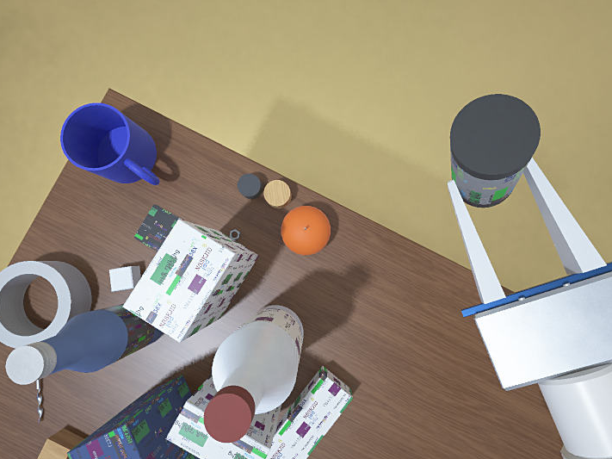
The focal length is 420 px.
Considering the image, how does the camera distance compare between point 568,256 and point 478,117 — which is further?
point 568,256

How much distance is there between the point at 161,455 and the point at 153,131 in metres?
0.402

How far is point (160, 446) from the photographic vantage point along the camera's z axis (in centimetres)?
43.7

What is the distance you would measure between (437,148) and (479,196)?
1107 mm

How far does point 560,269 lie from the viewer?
1.348 m

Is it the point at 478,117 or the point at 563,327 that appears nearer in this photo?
the point at 478,117

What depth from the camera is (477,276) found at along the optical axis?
0.335 metres

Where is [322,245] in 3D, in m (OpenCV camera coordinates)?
(0.021, 0.020, 0.532)

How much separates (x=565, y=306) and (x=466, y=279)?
9.90 inches

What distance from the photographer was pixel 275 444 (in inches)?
20.44

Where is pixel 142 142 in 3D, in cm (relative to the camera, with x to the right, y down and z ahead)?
(-20.7, -11.1, 54.3)

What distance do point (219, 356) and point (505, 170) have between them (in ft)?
0.891

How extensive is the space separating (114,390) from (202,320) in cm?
21.7

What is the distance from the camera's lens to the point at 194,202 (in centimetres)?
58.3

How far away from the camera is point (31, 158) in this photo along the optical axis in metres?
1.422

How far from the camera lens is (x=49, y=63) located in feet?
4.737

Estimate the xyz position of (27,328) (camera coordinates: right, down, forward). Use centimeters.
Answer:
(-35.9, 12.7, 55.8)

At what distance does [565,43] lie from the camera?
1401mm

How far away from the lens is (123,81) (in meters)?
1.432

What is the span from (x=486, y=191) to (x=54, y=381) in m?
0.580
